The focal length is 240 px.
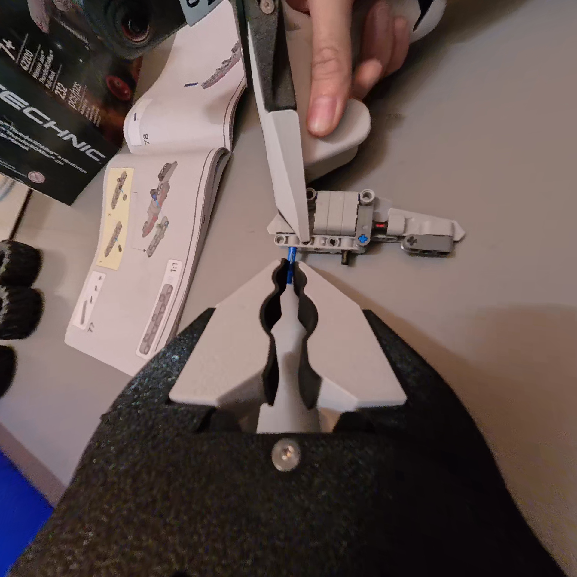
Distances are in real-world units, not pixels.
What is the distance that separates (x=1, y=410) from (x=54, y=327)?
0.321 ft

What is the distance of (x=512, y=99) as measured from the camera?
136 millimetres

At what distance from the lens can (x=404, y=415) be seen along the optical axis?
0.061m

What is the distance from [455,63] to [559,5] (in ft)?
0.180

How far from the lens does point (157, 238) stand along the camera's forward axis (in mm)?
207

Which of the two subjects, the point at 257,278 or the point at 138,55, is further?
the point at 138,55

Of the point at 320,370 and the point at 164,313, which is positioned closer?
the point at 320,370

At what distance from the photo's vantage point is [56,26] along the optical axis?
21.3 centimetres

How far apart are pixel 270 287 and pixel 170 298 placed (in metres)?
0.118

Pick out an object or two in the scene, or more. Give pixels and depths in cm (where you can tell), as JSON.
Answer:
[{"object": "grey table", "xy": [468, 140], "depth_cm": 14.0}, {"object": "grey lego assembly", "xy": [343, 218], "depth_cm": 13.5}, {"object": "dark set box", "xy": [47, 109], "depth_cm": 21.5}, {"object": "short black pin", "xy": [345, 259], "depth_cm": 14.2}, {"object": "open instruction booklet", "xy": [150, 249], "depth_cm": 20.9}, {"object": "thin blue pin", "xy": [291, 262]}]

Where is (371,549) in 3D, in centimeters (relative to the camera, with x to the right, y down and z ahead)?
(1.3, 4.2, 3.9)

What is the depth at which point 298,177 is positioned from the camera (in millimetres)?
125

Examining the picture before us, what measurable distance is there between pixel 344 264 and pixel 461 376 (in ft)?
0.264

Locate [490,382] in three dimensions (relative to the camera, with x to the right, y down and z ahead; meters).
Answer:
(0.094, 0.044, 0.113)

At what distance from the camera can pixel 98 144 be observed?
25.3cm

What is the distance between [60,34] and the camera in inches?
8.54

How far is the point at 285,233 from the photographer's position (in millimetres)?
147

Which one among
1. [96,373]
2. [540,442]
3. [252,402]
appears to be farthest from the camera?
[96,373]
